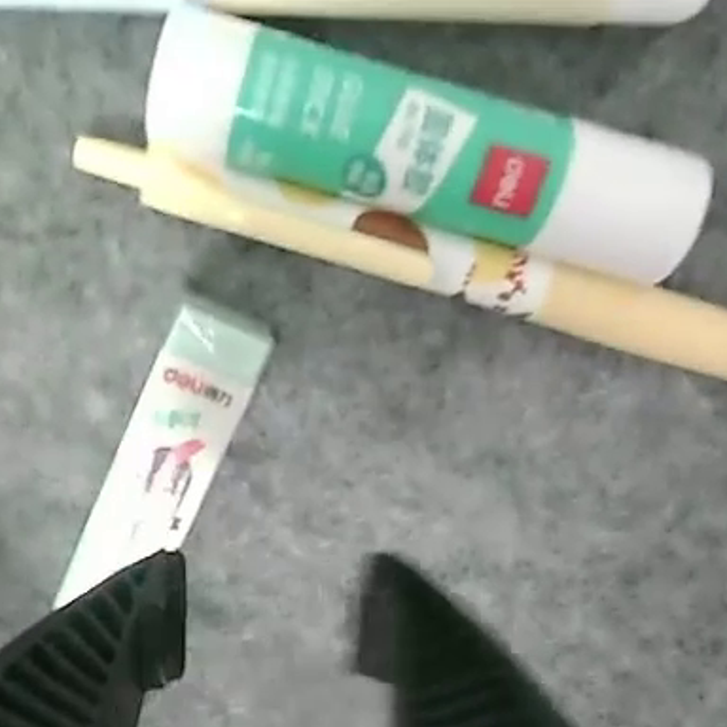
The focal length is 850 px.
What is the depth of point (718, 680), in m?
0.162
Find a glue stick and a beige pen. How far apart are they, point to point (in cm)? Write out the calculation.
Glue stick: at (248, 99), depth: about 12.7 cm
Beige pen: at (652, 322), depth: about 13.9 cm
Difference in the image plane: about 7.3 cm
Depth difference = 13.9 - 12.7 = 1.2 cm
Straight-line distance = sqrt(difference in the image plane^2 + depth difference^2) = sqrt(7.3^2 + 1.2^2) = 7.4 cm
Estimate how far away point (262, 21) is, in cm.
13.4
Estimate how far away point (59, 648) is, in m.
0.107
